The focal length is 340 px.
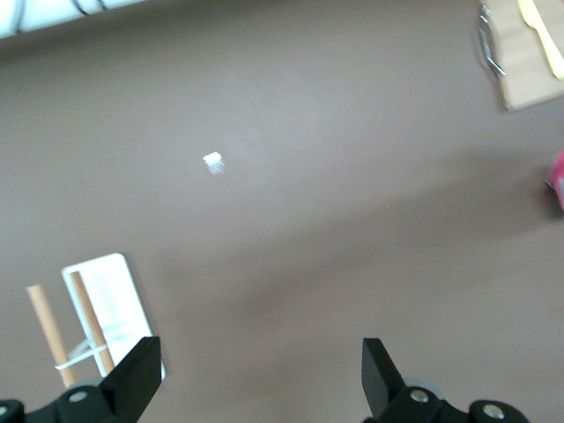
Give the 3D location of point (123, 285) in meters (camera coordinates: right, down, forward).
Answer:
(-0.283, 0.123, 0.598)

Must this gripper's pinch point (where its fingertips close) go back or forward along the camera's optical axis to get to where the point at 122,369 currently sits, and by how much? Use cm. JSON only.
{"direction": "back", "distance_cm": 4.5}

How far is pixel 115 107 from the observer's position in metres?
0.568

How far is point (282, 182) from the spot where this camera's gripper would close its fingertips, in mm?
445

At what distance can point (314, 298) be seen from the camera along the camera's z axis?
2.026 feet

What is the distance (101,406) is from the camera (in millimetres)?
98

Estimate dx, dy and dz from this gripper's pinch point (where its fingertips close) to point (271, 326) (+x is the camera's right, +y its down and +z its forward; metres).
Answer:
(-0.013, 0.140, 0.456)

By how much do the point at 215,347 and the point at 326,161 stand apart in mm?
390

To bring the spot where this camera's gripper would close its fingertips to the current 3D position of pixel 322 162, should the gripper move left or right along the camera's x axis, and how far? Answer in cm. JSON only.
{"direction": "right", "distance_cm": 7.7}

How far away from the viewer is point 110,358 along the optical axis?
19.95 inches

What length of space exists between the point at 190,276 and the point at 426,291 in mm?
429

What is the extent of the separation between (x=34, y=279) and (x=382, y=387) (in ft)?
2.203

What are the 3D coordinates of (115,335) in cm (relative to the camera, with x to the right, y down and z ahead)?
(-30.2, 21.5, 60.6)

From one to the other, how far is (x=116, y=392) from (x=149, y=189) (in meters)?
0.515

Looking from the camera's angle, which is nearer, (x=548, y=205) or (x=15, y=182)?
(x=15, y=182)

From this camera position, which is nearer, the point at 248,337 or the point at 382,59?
the point at 382,59

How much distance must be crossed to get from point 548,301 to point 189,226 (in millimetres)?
680

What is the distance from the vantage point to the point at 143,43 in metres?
0.559

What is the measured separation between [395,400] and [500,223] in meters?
0.628

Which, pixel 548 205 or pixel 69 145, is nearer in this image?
pixel 69 145

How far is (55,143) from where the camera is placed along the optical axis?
1.871 feet

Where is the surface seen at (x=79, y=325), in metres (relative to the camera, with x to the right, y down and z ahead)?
(-0.366, 0.197, 0.605)

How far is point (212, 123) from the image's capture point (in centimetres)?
57.8

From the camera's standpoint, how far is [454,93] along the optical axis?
23.18 inches

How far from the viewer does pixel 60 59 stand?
556mm
